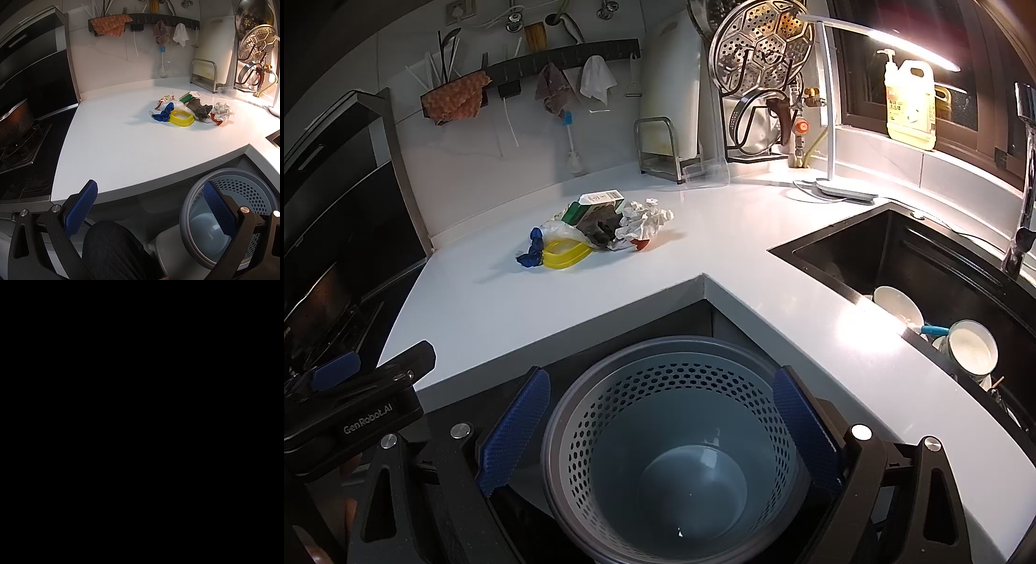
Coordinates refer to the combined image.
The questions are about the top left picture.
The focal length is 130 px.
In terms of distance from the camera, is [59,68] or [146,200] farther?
[59,68]

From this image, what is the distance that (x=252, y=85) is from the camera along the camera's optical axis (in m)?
0.516

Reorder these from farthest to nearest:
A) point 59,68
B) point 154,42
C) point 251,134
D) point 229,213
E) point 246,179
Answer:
point 154,42, point 59,68, point 251,134, point 246,179, point 229,213

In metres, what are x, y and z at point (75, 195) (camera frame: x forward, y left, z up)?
(0.081, 0.047, -0.039)

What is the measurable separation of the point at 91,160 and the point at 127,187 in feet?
0.365

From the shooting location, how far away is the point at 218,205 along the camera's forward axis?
2.93 inches

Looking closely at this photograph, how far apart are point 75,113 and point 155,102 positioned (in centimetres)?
34.3

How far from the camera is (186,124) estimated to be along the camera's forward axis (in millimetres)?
344

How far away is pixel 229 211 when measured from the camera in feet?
0.196

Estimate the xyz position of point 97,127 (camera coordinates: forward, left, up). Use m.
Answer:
(0.387, 0.130, 0.037)

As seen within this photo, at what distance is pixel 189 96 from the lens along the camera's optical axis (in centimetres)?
35.9

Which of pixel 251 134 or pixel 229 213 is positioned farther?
pixel 251 134

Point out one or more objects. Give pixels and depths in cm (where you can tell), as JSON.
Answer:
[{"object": "dark-trousered knee", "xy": [112, 247]}, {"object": "yellow plastic ring", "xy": [181, 118]}, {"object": "grey perforated waste bin", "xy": [204, 229], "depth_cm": 36.2}, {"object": "dark pan", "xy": [10, 125]}, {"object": "blue scrap", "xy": [163, 113], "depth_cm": 37.3}, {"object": "green-and-white carton", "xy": [190, 96], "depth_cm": 35.9}]

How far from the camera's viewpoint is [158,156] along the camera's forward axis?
0.269 meters

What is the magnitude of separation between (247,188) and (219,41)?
0.652m

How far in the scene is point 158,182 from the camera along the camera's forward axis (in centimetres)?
23.4

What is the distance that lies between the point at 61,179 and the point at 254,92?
2.985 feet

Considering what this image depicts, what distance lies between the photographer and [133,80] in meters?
0.676
